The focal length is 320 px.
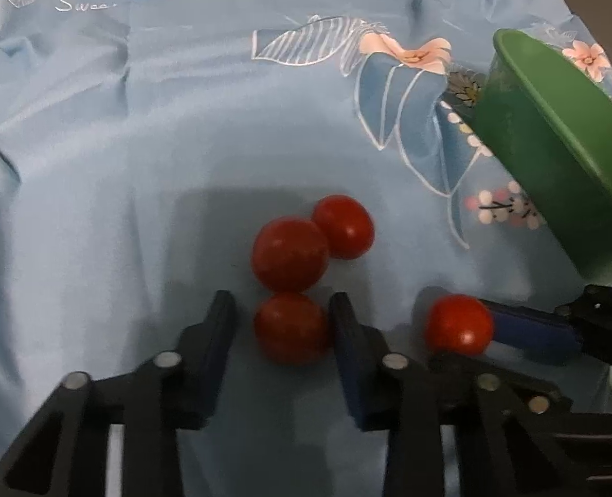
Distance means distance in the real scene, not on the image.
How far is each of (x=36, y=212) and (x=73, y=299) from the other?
0.062 m

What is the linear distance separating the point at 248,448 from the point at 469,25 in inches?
21.97

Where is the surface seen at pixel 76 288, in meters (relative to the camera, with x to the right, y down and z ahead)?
(-0.105, 0.021, 0.116)

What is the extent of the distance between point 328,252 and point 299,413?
6.5 cm

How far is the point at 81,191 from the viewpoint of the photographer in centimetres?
13.7

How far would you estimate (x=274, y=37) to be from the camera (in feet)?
0.575

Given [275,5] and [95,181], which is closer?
[95,181]

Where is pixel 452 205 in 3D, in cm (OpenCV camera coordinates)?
(8.1, -2.2, 15.8)

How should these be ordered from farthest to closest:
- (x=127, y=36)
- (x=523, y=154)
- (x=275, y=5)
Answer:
(x=275, y=5)
(x=127, y=36)
(x=523, y=154)

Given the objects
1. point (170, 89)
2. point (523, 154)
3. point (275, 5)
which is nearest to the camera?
point (523, 154)

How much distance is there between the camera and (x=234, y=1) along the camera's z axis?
259 millimetres

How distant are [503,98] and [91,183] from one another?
23.3 centimetres

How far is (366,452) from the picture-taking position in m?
0.104

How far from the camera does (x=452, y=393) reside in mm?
71

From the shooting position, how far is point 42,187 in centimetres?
13.3

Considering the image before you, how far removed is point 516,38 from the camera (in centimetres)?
16.2

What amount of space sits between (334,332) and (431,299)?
58 mm

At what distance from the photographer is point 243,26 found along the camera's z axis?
22.4cm

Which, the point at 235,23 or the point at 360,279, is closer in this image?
the point at 360,279

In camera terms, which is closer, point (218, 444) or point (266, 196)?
point (218, 444)

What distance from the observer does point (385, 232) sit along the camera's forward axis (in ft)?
0.499

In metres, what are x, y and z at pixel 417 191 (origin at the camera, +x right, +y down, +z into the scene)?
(0.063, -0.031, 0.167)

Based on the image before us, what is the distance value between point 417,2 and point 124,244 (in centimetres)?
42.3
